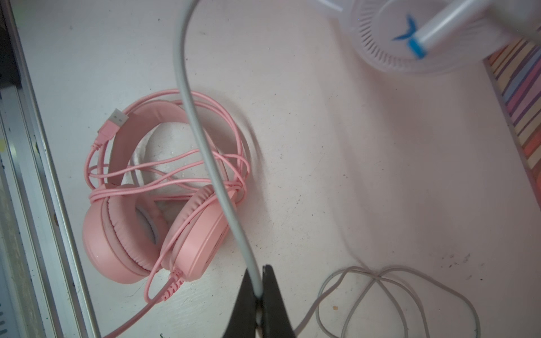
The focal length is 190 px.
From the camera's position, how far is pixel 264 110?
29.6 cm

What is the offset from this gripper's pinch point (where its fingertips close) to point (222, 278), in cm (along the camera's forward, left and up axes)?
(18.1, 5.3, -10.1)

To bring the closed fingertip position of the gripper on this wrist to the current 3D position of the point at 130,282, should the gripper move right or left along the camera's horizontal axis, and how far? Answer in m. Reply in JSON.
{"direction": "left", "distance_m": 0.135}

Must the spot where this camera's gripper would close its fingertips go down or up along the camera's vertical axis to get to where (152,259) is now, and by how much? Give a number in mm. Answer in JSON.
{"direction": "down", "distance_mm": 39}

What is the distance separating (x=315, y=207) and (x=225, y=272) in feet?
0.525

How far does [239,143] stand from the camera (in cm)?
24.7

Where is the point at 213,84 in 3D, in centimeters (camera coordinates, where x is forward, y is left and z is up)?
(29.4, 7.1, 12.1)

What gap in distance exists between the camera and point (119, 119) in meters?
0.225

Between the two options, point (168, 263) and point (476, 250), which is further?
point (476, 250)

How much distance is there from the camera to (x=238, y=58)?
29.9cm

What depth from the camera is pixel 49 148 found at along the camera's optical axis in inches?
10.82

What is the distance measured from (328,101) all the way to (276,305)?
0.296 meters

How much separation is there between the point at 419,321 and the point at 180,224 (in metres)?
0.376

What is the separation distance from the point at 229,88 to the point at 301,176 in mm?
169

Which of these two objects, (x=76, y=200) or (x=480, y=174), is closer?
(x=76, y=200)

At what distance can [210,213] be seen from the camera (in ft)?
0.637

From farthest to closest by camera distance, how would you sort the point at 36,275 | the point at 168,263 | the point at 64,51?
the point at 64,51, the point at 36,275, the point at 168,263

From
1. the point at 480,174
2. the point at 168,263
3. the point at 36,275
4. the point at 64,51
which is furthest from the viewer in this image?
the point at 480,174

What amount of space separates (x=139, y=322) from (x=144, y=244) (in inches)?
6.09

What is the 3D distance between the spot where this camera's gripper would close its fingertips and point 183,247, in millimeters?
115

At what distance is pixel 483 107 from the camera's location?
0.320 metres

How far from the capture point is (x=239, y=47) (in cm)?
30.1

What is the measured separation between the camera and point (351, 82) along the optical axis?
1.011 ft

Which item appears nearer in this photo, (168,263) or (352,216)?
(168,263)

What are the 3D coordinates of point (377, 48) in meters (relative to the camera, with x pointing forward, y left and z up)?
(0.124, -0.077, 0.073)

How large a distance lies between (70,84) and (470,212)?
0.649 metres

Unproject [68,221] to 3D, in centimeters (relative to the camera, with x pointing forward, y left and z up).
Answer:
(26.9, 27.2, -7.2)
